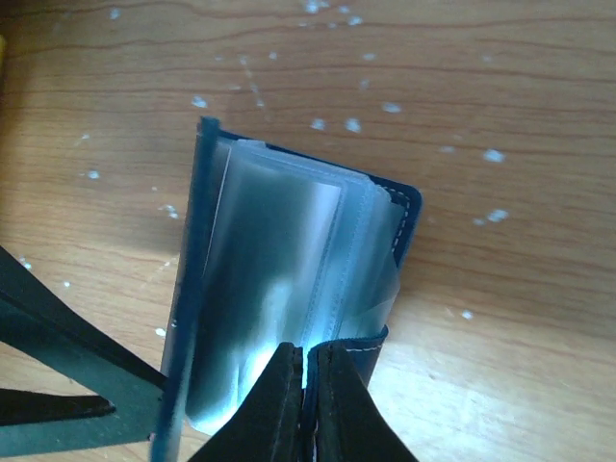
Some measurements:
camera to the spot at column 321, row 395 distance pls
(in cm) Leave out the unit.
6.6

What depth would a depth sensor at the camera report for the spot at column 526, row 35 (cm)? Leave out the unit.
10.5

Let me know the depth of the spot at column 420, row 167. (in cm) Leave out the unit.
12.0

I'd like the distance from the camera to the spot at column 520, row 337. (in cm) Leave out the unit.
11.4

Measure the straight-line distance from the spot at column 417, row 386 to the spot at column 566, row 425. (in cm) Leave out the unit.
4.4

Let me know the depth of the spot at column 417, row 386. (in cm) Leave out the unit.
12.8

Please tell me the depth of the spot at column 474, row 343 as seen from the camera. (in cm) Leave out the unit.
11.9

